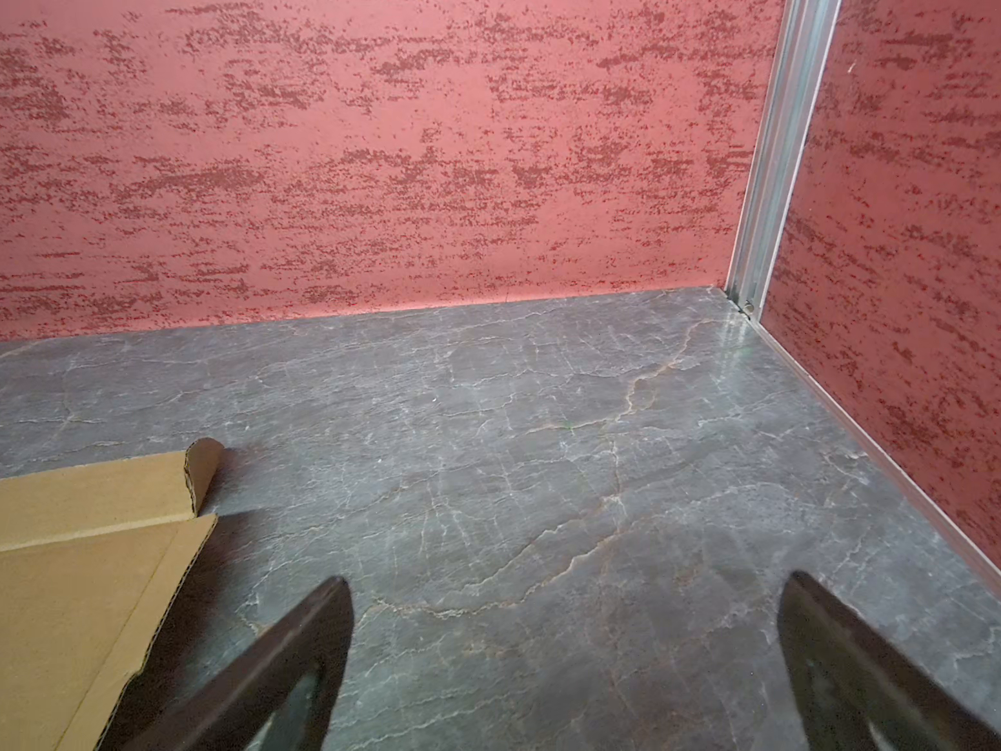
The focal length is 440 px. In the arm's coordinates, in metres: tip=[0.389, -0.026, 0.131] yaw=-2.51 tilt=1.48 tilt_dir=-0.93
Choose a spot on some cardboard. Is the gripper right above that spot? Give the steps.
Cardboard: at (74, 547)
Spot straight below the gripper: below the picture
Offset right in the picture ≈ -0.268 m
Offset up in the picture ≈ 0.097 m
Picture right, in the arm's axes = (cos(yaw), sin(yaw)) = (cos(-2.51), sin(-2.51)) = (-0.807, -0.590)
Picture up, in the arm's axes = (-sin(yaw), cos(yaw)) = (0.590, -0.807)
Move = offset right × picture right + offset up × picture up = -0.268 × (-0.807, -0.590) + 0.097 × (0.590, -0.807) = (0.274, 0.080) m
New position = tip + move = (0.389, -0.026) + (0.274, 0.080) = (0.663, 0.054) m
Length of the move = √(0.274² + 0.080²) = 0.285 m
Lined up (within 0.02 m)? 0.285 ≥ 0.02, so no
